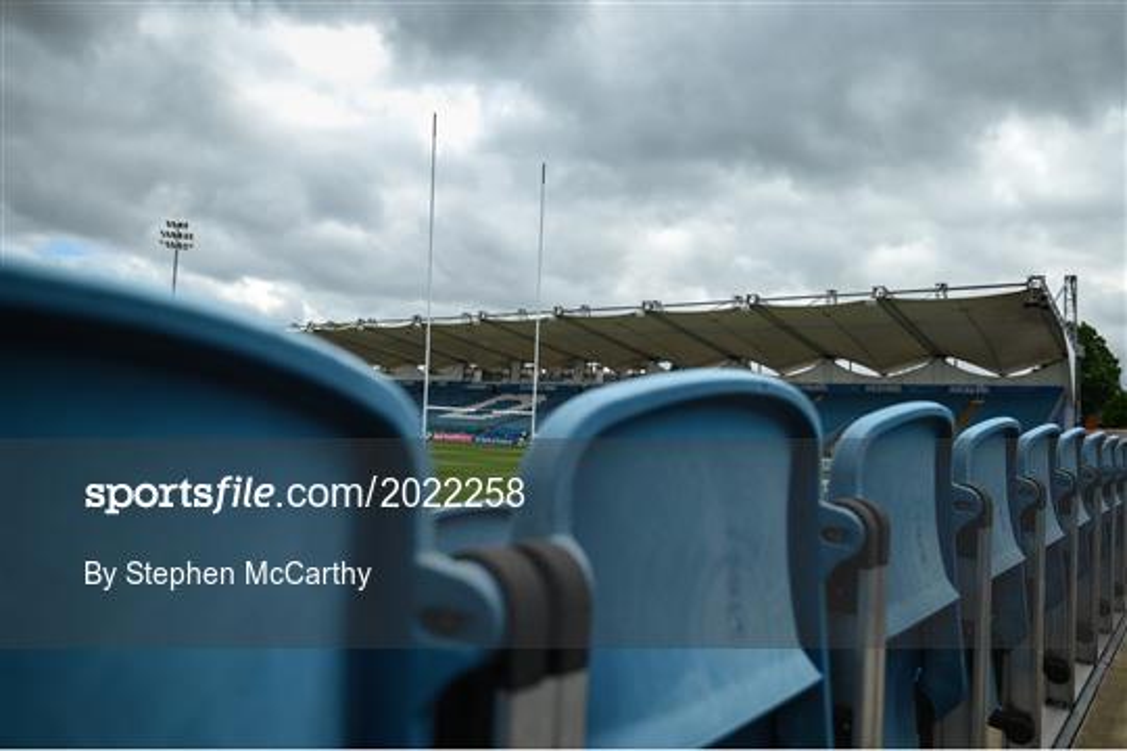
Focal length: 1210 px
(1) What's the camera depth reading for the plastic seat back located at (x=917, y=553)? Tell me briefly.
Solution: About 2.2 meters.
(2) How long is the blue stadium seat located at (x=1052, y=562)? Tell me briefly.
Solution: Roughly 0.8 meters.
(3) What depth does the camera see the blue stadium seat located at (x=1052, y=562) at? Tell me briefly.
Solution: Roughly 3.3 meters from the viewpoint.
